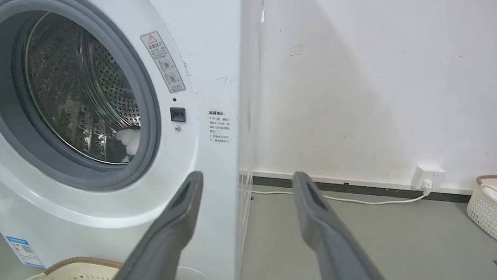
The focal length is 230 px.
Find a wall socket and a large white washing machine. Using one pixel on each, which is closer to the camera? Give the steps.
Wall socket: at (430, 173), depth ≈ 83.9 cm
Large white washing machine: at (115, 80), depth ≈ 72.9 cm
Depths: 72.9 < 83.9
Closer: large white washing machine
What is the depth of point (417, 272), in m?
0.640
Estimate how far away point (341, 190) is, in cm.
93.8
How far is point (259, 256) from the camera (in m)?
0.695
